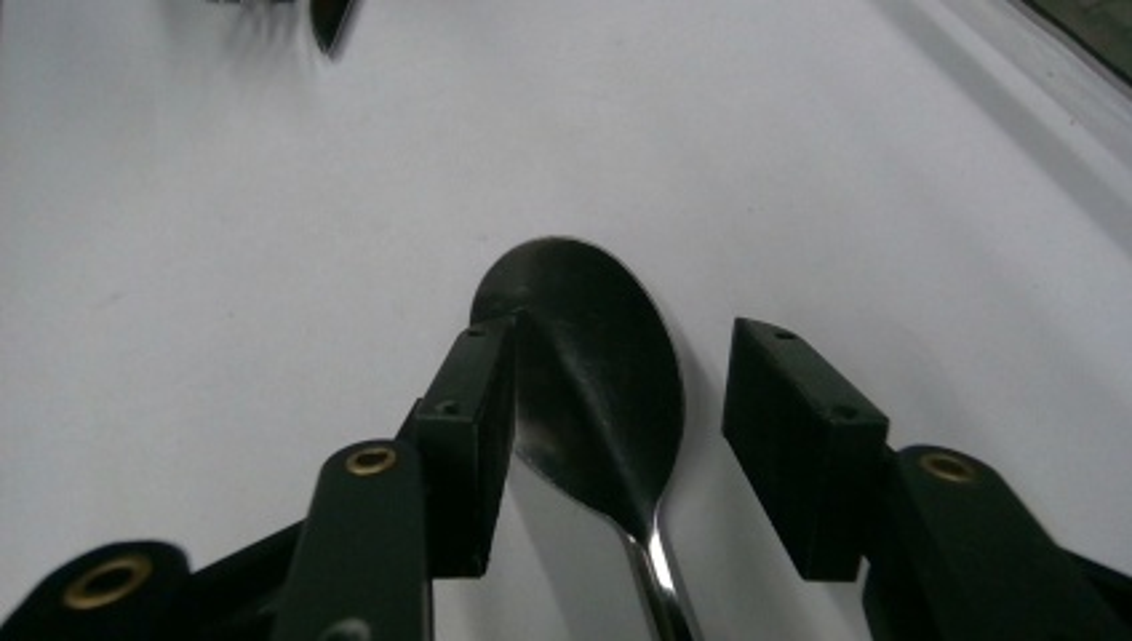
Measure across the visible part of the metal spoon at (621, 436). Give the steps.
Actual size ≈ 2.6 cm
Endpoints: (530, 467), (682, 416)
Apparent size = √((682 − 530)² + (467 − 416)²) = 160 px
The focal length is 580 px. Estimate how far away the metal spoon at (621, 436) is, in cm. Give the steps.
Distance from the camera = focal length × actual size / apparent size = 580 × 2.6 / 160 = 9.4 cm
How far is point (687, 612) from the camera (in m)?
0.098
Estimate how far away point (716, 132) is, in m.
0.141
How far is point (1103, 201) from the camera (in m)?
0.123
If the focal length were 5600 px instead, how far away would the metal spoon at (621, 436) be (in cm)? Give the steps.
Distance from the camera = focal length × actual size / apparent size = 5600 × 2.6 / 160 = 91.0 cm
